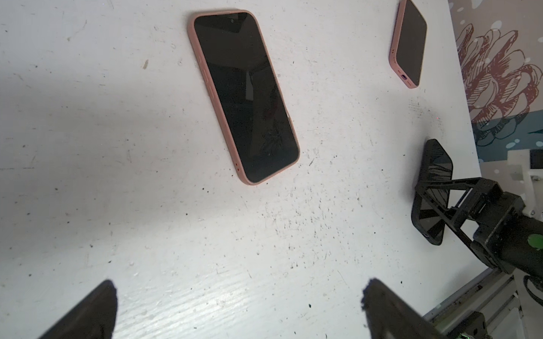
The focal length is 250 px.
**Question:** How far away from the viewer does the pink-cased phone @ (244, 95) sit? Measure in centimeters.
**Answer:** 22.6 cm

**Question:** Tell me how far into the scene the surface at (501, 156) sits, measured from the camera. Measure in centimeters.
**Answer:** 62.4 cm

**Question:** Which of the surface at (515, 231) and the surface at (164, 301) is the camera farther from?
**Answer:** the surface at (515, 231)

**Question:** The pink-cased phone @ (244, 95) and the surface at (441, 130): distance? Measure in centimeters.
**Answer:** 43.4 cm

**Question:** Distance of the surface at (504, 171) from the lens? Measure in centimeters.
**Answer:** 62.1 cm

